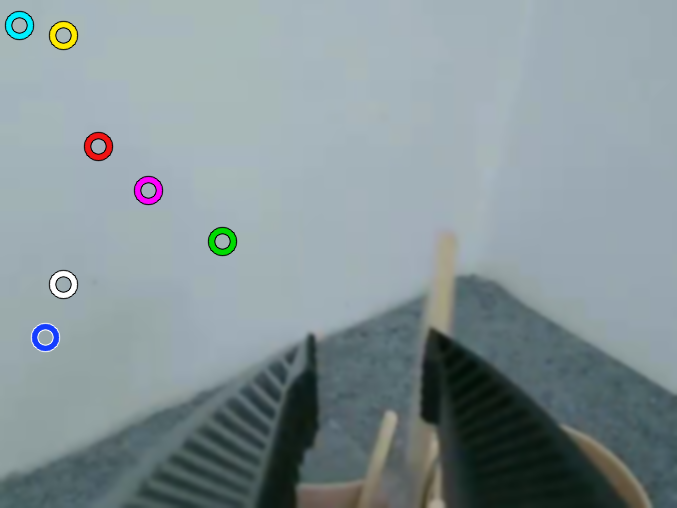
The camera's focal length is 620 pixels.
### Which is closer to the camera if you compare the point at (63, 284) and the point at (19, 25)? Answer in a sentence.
Between the point at (63, 284) and the point at (19, 25), the one closer to the camera is the point at (19, 25).

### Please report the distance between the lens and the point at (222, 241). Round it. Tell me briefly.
The point at (222, 241) appears at a camera distance of 49cm.

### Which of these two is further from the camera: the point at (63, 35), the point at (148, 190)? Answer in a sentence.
Out of the point at (63, 35) and the point at (148, 190), the one further from the camera is the point at (148, 190).

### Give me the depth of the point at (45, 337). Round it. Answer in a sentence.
From where the picture was taken, the point at (45, 337) is about 42cm away.

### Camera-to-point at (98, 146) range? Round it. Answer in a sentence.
From the viewpoint of this photo, the point at (98, 146) is 38cm away.

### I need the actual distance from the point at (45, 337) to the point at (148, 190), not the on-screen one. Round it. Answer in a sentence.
The point at (45, 337) and the point at (148, 190) sit about 12cm from each other.

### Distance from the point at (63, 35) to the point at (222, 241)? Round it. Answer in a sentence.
The segment joining the point at (222, 241) and the point at (63, 35) has a length of 20cm.

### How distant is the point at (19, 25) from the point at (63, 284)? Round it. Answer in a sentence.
The estimated distance from the point at (19, 25) to the point at (63, 284) is 17cm.

